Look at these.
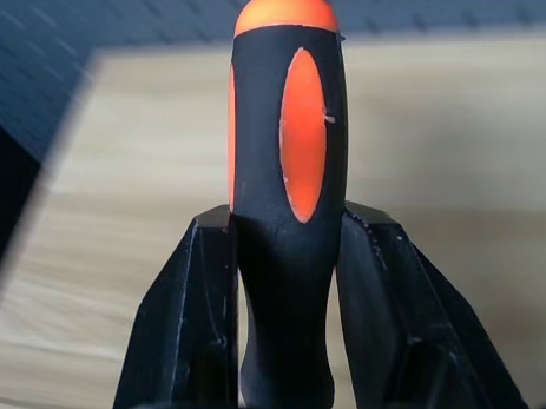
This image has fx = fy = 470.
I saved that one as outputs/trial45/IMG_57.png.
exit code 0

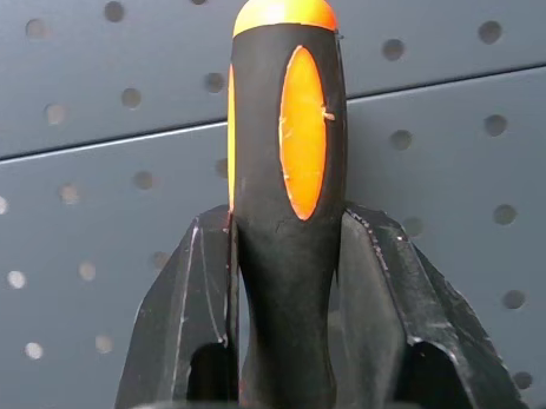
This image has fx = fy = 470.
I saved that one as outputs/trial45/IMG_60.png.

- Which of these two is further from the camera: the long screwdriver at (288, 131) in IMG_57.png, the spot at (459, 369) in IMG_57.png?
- The long screwdriver at (288, 131) in IMG_57.png
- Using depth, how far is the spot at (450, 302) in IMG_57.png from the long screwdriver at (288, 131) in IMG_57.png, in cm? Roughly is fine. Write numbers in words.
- Four centimetres
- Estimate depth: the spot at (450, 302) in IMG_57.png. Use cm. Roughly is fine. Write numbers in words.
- Seven centimetres
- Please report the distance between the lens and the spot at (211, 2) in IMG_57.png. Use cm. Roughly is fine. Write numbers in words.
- Twenty-six centimetres
